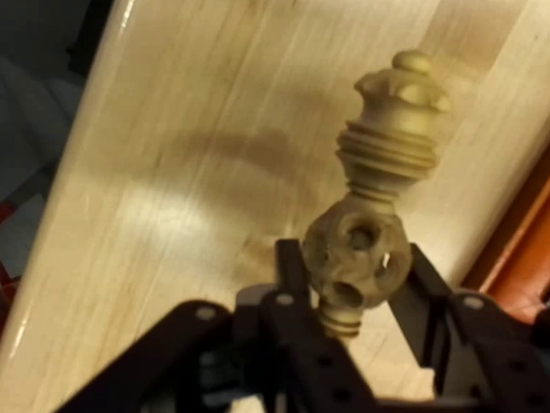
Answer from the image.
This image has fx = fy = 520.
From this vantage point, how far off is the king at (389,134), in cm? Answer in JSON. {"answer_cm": 13.6}
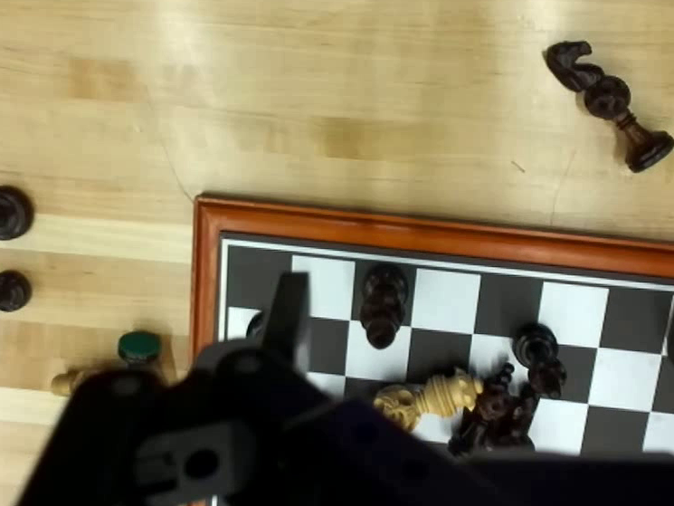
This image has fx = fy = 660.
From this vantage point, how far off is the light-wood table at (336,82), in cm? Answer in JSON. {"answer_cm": 40.5}
